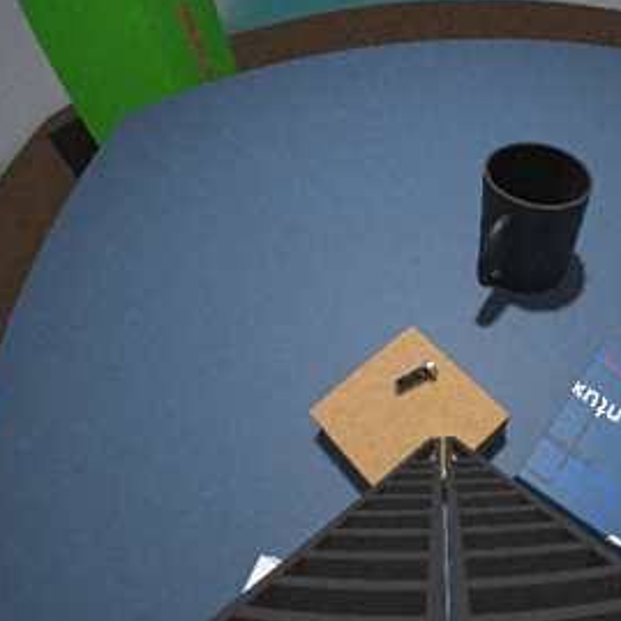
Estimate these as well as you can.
Question: Quick one: depth of the mug at (532, 227)? I need it in millimeters. Use a full sentence.
Answer: Looking through the camera, the mug at (532, 227) is about 276 mm away.

Question: Need to know the nearer one: point (393, 370) or point (352, 65). Use a full sentence.
Answer: Comparing how far point (393, 370) and point (352, 65) are from the camera, the nearer is point (393, 370).

Question: Distance between the mug at (532, 227) and point (428, 65) please
I need it in millimeters. Use a full sentence.
Answer: Point (428, 65) lies at a distance from the mug at (532, 227) of about 495 mm.

Question: What's the spatial distance between the bolt at (416, 375) and point (393, 370)? I need it in millimeters. Use a full sentence.
Answer: In the real scene, the bolt at (416, 375) and point (393, 370) are separated by 21 mm, point to point.

Question: Estimate the distance from the camera to point (428, 65). I need it in millimeters. Use a full sentence.
Answer: The distance between the lens and point (428, 65) is 627 mm.

